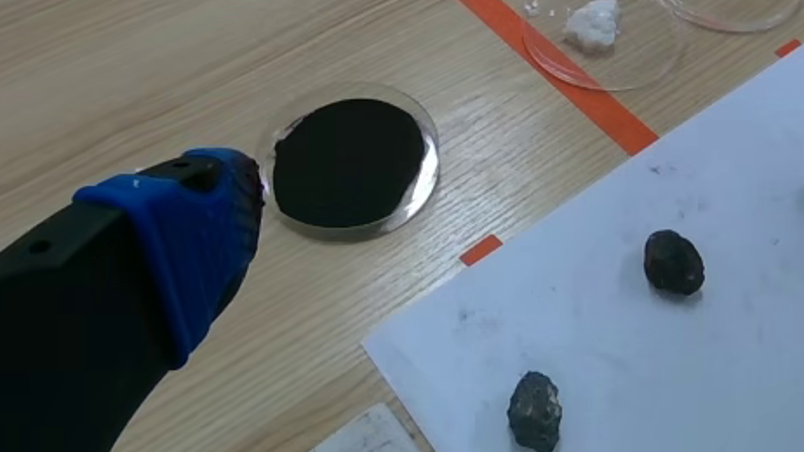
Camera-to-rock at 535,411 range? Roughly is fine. Roughly 25 cm.
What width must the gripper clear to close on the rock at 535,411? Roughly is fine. Roughly 2 cm.
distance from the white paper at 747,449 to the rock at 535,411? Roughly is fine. Roughly 9 cm.
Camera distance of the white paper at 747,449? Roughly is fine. Roughly 26 cm.
